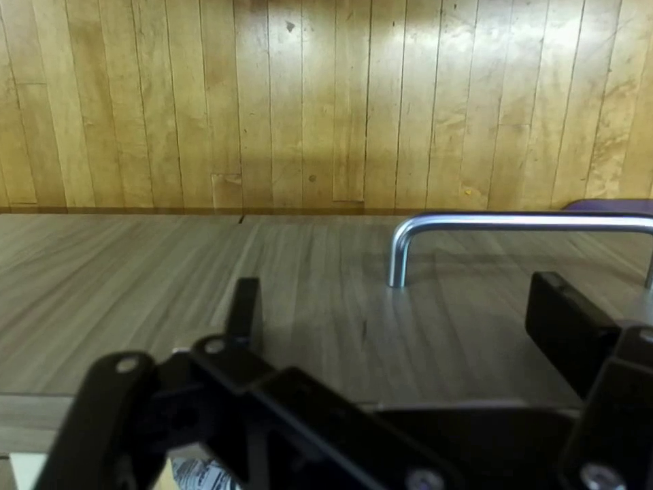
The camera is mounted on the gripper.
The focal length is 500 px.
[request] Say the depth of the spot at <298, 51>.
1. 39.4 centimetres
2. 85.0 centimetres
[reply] 2
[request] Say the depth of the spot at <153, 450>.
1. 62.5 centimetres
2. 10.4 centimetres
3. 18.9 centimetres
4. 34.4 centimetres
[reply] 2
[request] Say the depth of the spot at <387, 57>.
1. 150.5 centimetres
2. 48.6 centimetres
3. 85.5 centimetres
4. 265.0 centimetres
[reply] 3
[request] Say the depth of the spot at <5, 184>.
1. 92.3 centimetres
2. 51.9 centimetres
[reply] 1
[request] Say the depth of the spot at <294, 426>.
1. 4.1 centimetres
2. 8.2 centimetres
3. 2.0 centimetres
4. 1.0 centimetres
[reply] 2
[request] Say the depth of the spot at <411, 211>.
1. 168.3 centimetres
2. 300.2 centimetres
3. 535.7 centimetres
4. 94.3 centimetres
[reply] 4
